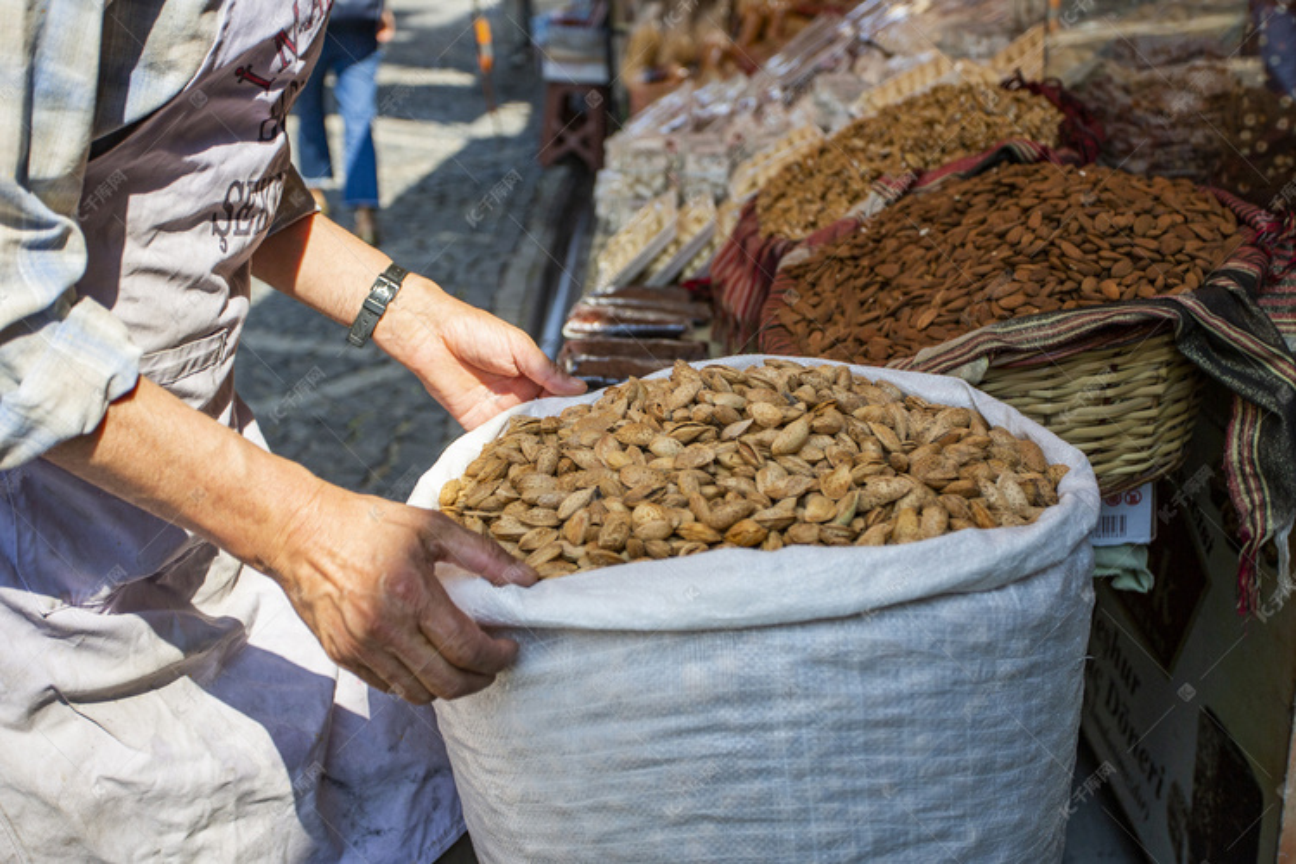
Which of the plastic bag of nuts located at (743, 469) or the wristwatch is the shorter distance from the camera?
Answer:
the plastic bag of nuts
